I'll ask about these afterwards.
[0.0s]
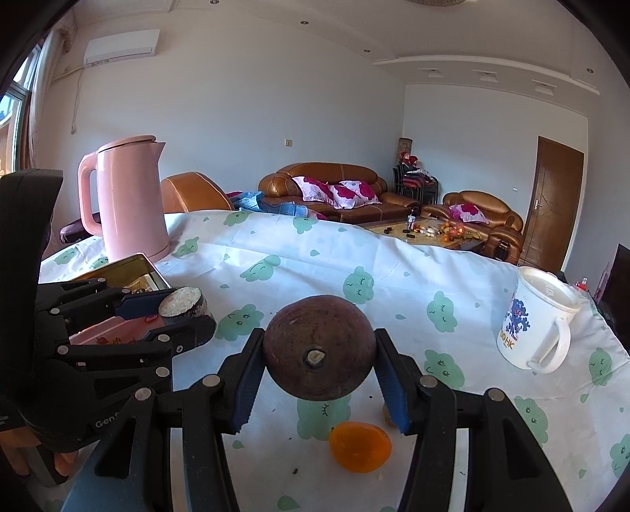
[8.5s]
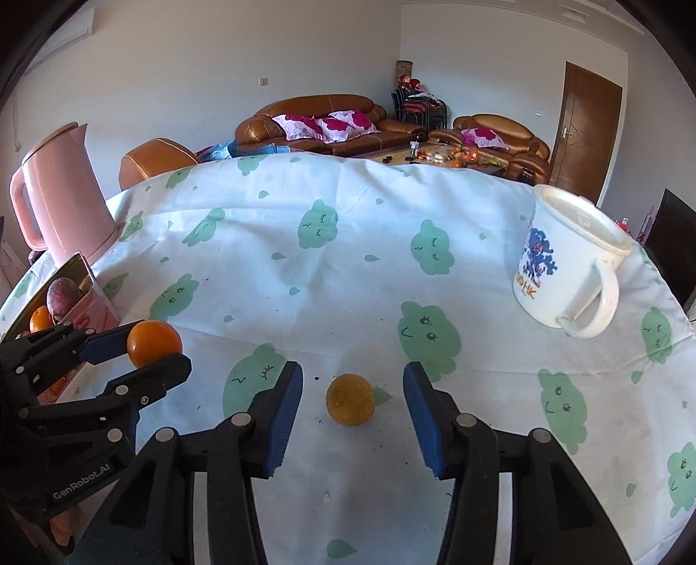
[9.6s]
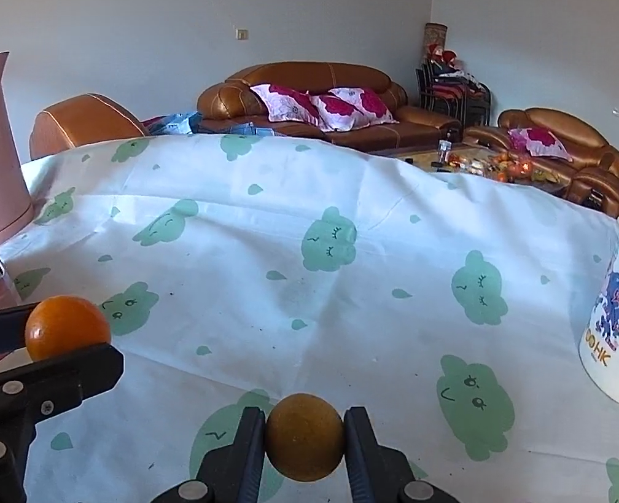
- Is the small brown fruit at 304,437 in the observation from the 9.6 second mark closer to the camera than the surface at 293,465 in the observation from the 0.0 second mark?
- yep
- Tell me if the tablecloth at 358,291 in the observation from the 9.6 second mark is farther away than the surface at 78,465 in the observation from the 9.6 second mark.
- yep
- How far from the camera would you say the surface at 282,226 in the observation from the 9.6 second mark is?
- about 12.3 inches
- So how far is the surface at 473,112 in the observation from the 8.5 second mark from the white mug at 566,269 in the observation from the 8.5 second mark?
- about 163.3 inches
